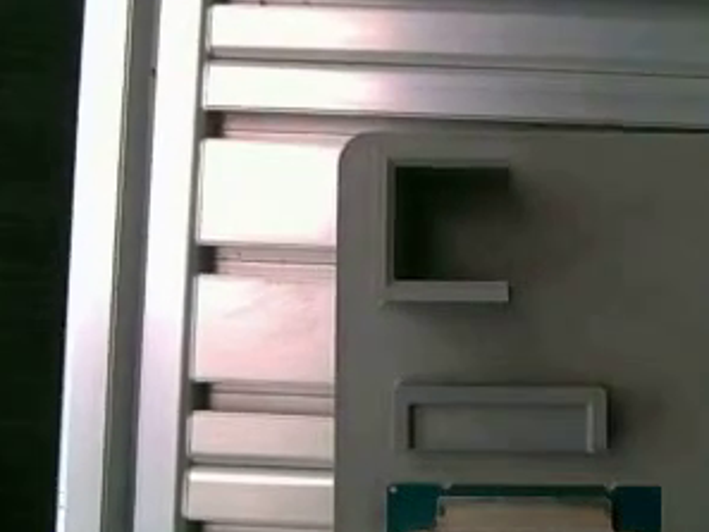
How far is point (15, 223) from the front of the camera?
3.861ft

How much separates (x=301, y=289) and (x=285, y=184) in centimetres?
3.1

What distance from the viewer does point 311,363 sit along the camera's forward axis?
11.05 inches

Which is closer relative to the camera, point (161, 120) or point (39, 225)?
point (161, 120)

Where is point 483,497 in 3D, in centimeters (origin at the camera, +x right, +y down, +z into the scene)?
(2.3, 4.1, 16.7)

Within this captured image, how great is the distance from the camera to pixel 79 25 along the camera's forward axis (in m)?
1.175

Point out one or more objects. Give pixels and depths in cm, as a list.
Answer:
- grey holder (707, 387): 26.0 cm

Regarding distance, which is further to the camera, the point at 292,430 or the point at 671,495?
the point at 292,430

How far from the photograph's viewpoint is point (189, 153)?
0.285 m

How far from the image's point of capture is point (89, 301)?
0.944 ft

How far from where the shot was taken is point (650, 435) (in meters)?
0.262

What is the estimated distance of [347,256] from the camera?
0.895ft

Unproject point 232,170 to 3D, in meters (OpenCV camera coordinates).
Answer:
(-0.035, -0.028, 0.284)

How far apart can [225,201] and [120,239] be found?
0.033m

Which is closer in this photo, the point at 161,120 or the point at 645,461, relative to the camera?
the point at 645,461

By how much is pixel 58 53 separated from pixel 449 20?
0.994 m

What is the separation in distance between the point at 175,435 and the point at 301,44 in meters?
0.121

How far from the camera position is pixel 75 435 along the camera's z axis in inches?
11.36
